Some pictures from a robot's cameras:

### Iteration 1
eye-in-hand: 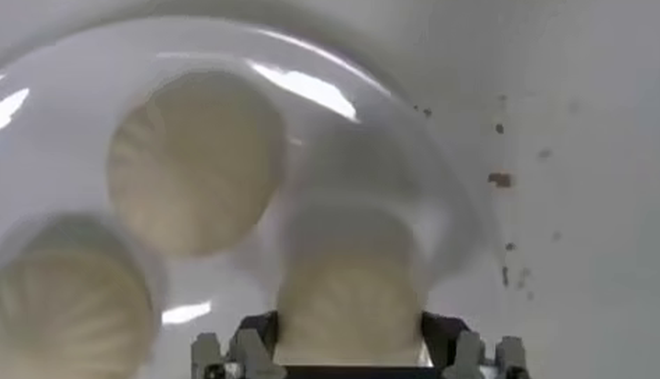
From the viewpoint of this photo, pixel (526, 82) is 28.9 cm away.

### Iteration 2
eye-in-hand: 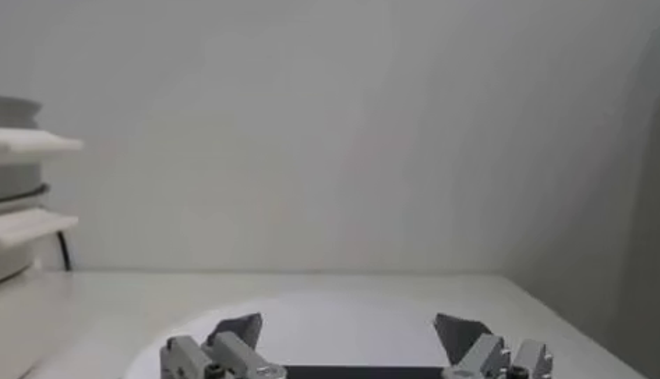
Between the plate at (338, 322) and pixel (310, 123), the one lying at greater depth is pixel (310, 123).
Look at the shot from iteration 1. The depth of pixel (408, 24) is 28.2 cm.
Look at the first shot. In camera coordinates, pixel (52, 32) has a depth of 26.7 cm.
